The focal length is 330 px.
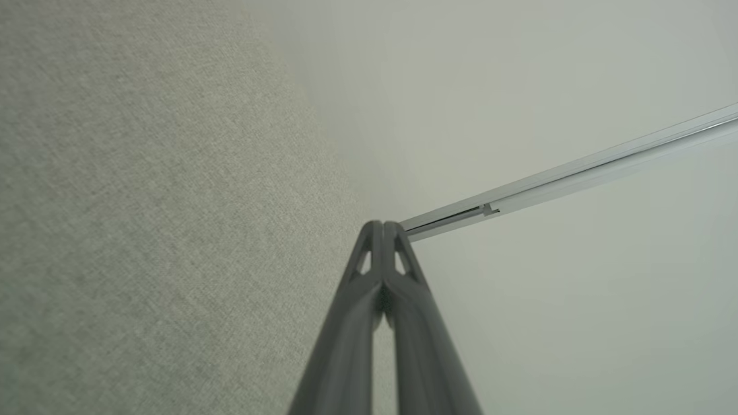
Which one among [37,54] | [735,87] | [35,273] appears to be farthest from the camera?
[735,87]

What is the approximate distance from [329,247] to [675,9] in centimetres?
69.5

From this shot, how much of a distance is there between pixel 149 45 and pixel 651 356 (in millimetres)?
1183

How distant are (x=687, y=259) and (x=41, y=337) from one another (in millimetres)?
1017

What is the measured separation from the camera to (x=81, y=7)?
172 mm

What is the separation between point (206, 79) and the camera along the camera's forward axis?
0.773ft

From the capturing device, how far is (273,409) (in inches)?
7.30

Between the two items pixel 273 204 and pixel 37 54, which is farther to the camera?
pixel 273 204

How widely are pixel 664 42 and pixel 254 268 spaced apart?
29.23 inches

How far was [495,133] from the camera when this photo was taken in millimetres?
659

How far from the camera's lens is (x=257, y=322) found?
0.647ft

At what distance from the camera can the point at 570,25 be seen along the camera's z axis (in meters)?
0.551

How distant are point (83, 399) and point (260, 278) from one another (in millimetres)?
101

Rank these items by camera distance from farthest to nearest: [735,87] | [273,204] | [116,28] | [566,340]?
[566,340] > [735,87] > [273,204] > [116,28]

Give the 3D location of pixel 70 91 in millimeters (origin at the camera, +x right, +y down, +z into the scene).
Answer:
(-135, -53, 153)

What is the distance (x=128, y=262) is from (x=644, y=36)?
769 millimetres

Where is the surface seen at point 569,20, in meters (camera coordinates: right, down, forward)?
(0.350, -0.327, 0.548)

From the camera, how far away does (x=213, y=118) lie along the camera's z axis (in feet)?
0.746

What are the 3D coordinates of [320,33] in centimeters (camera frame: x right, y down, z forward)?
(-9.2, -33.4, 64.0)

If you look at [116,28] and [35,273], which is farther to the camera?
[116,28]

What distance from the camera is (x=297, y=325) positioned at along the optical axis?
22.5 centimetres

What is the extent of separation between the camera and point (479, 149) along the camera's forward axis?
0.679 metres

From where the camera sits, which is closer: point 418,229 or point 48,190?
point 48,190
